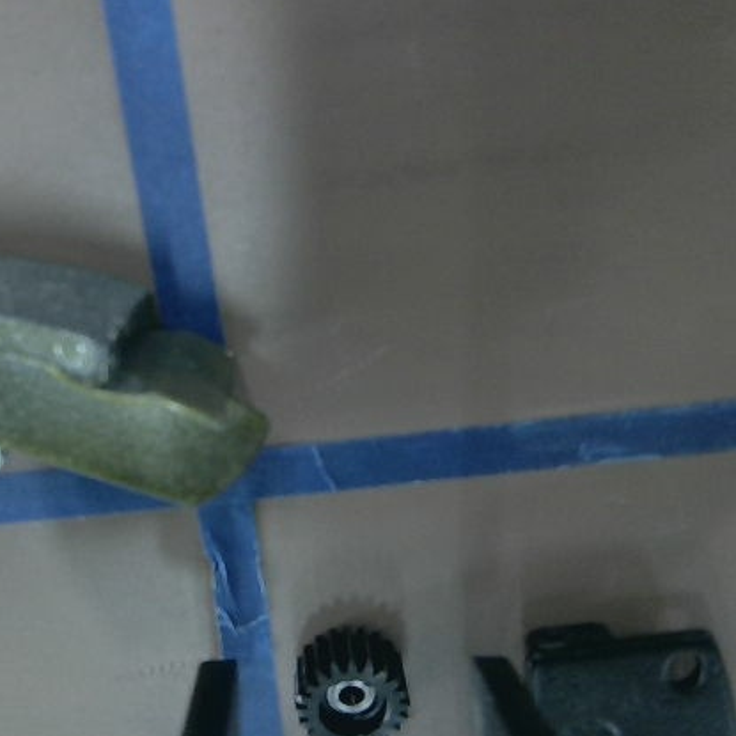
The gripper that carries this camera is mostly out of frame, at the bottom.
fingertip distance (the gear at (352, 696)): 0.2 centimetres
